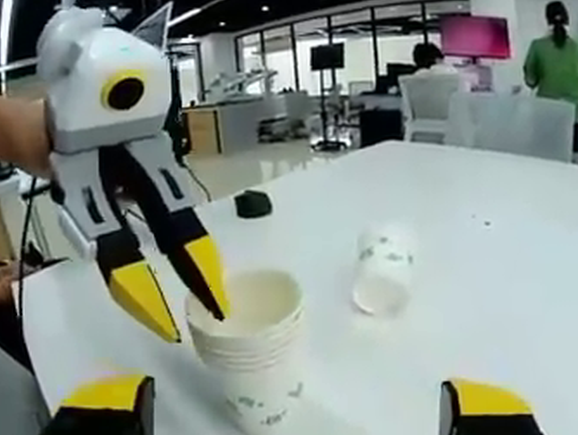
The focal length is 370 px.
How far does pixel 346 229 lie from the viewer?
571 millimetres

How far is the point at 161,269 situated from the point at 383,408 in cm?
36.1

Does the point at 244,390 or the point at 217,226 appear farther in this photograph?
the point at 217,226

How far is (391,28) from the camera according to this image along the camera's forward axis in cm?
482.4

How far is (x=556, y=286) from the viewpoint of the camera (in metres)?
0.345

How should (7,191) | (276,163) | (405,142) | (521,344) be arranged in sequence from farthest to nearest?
(276,163)
(7,191)
(405,142)
(521,344)

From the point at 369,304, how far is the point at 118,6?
5452 mm

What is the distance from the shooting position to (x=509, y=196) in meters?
0.636

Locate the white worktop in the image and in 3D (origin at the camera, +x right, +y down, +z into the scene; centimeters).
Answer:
(570, 283), at (34.3, 8.4, 34.4)

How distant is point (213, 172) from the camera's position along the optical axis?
3986 mm

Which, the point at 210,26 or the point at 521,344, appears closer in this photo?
the point at 521,344

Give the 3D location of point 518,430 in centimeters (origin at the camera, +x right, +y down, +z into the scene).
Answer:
(5.8, 5.5, 6.8)

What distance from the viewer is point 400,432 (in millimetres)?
221

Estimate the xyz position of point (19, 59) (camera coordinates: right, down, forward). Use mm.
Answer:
(-4306, -2458, 4235)

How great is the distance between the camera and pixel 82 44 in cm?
16.5

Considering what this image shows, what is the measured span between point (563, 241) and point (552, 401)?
12.91 inches

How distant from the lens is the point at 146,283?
0.612 feet

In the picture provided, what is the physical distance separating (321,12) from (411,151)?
4.935 meters
